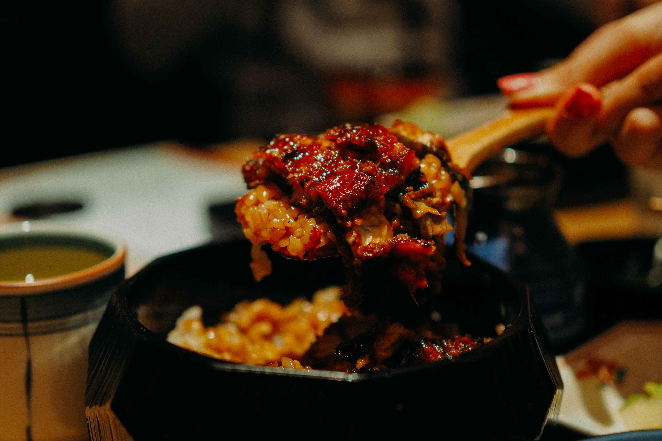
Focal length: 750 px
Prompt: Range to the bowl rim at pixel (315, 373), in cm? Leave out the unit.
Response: 24.1

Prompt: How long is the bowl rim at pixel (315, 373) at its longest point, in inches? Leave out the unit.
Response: 5.3

